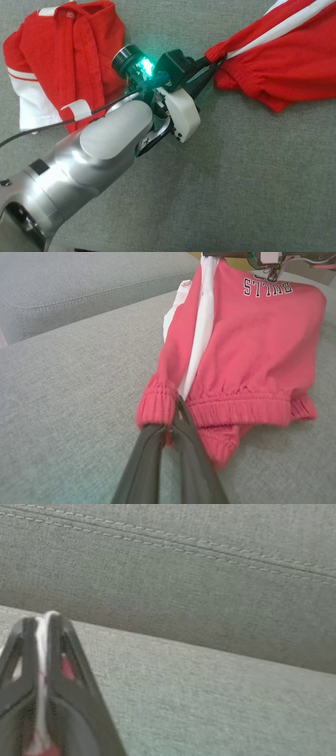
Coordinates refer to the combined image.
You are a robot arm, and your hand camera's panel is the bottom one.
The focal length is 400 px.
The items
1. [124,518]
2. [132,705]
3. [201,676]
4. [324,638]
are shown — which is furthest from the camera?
[324,638]

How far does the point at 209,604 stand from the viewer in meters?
0.279

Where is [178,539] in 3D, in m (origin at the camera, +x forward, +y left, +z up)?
(0.264, -0.006, 0.057)

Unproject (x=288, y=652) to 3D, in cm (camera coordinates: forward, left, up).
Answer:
(30.0, -7.5, -1.3)

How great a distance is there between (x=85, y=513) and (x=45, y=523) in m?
0.027

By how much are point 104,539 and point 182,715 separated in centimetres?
13.1

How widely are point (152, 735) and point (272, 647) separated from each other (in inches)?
6.08

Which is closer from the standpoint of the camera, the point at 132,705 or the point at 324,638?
the point at 132,705

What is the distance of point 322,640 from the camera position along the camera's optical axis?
30.2 centimetres

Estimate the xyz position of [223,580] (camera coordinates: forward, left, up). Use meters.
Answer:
(0.275, -0.033, 0.032)

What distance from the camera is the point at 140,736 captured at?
16.0 centimetres

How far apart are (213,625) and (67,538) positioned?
11.1 centimetres

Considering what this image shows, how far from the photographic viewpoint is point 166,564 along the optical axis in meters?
0.267

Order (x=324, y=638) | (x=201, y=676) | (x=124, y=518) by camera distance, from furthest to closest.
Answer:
(x=324, y=638) → (x=124, y=518) → (x=201, y=676)

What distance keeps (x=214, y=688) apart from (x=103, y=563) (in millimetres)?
115

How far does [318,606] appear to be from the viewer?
0.293m

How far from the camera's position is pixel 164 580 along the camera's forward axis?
0.270 m

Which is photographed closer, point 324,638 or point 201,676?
point 201,676

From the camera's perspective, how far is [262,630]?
290mm

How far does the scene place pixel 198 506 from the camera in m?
0.269

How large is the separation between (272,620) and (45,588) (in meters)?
0.148

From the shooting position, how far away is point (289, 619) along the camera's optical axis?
0.955ft
